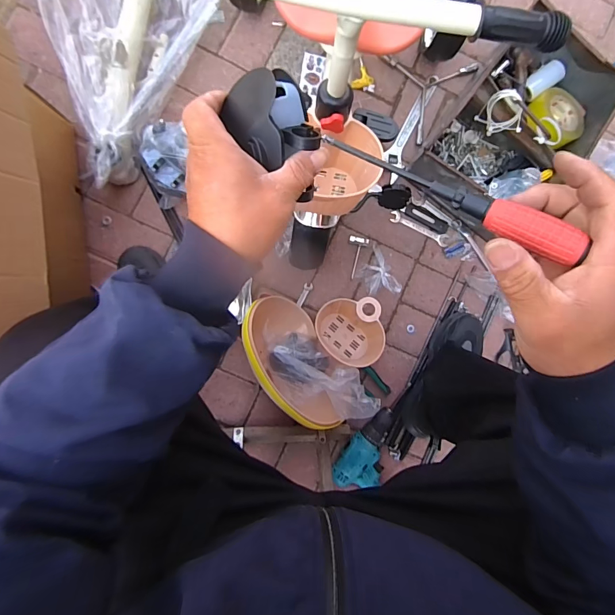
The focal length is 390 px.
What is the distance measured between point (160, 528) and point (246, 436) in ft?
1.586

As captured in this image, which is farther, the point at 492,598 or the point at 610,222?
the point at 492,598

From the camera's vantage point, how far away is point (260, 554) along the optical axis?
0.262m

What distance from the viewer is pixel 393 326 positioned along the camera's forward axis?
34.27 inches

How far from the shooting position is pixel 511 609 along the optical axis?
0.252m

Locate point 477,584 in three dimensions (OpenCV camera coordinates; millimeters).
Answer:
(114, 180, 265)

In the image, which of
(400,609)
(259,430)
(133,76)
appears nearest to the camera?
(400,609)

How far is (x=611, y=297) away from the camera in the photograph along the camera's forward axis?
211mm

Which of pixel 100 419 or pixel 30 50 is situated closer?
pixel 100 419

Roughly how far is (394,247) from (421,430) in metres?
0.396

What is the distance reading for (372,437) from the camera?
32.85 inches

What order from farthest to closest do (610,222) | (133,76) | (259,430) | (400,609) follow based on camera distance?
1. (259,430)
2. (133,76)
3. (400,609)
4. (610,222)

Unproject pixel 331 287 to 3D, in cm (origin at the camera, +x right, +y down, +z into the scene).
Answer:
(5.9, -4.9, 85.5)

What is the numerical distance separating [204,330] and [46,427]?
0.109m

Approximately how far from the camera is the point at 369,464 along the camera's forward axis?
2.753ft

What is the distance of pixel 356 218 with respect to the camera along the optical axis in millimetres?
850

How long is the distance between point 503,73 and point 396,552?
0.925m

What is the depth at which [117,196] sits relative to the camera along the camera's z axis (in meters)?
0.816

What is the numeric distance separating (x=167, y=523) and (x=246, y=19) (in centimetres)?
90.7

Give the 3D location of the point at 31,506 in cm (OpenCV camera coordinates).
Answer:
(-16.2, 11.6, 25.9)

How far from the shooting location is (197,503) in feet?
1.349

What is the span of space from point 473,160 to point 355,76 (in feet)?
1.079

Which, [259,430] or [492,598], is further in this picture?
[259,430]
